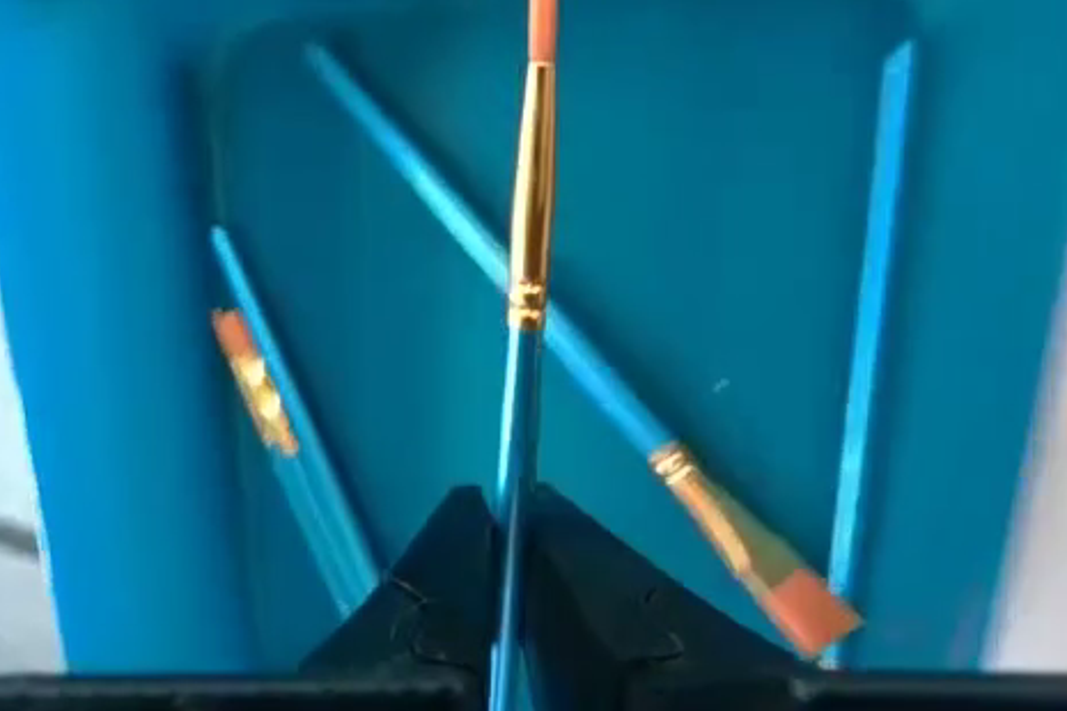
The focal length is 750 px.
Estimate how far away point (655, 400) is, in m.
0.175
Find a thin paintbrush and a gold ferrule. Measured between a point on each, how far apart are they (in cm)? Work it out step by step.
Thin paintbrush: pixel (811, 615), depth ≈ 17.0 cm
Gold ferrule: pixel (673, 466), depth ≈ 17.5 cm
Offset across the image ≈ 4.6 cm
Depth offset = 17.5 − 17.0 = 0.5 cm
Total distance = √(offset across the image² + depth offset²) = √(4.6² + 0.5²) = 4.6 cm
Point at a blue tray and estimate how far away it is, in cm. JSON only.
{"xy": [164, 127], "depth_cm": 18.5}
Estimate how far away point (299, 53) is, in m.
0.186
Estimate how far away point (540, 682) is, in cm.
8.5
